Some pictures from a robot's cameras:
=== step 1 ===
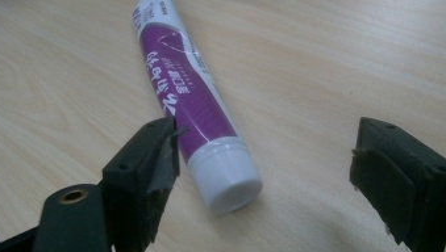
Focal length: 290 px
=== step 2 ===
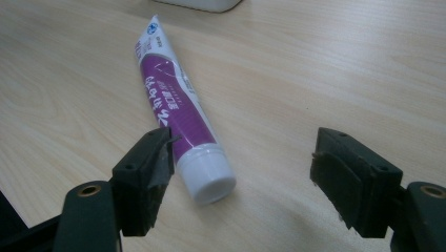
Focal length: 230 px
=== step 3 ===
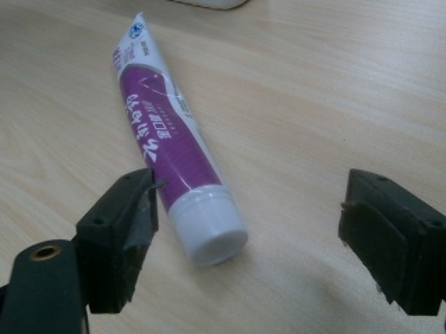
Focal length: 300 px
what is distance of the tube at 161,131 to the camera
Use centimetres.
Looks like 15.1 cm.
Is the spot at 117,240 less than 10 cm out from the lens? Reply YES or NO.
YES
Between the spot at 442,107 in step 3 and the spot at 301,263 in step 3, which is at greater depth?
It's the spot at 442,107 in step 3.
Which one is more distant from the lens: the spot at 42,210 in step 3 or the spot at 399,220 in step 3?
The spot at 42,210 in step 3 is deeper.
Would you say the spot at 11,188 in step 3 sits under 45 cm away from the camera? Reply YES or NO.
YES
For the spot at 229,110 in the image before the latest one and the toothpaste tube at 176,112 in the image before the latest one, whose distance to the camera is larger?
The spot at 229,110 in the image before the latest one is more distant.
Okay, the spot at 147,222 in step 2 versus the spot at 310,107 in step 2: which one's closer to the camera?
That's the spot at 147,222 in step 2.
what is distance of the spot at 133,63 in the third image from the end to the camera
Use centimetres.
Estimated at 21.6 cm.
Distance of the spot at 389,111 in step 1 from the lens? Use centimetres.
Estimated at 15.2 cm.
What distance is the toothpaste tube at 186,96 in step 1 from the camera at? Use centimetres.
It's about 14.7 cm away.
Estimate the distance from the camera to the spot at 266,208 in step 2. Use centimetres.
Roughly 13.3 cm from the viewpoint.
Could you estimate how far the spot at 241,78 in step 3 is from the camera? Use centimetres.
20.9 cm.
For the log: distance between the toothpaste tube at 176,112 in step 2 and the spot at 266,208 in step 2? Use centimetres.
Just about 8.0 cm.
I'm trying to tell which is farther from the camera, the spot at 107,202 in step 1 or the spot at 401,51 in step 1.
The spot at 401,51 in step 1, by depth.
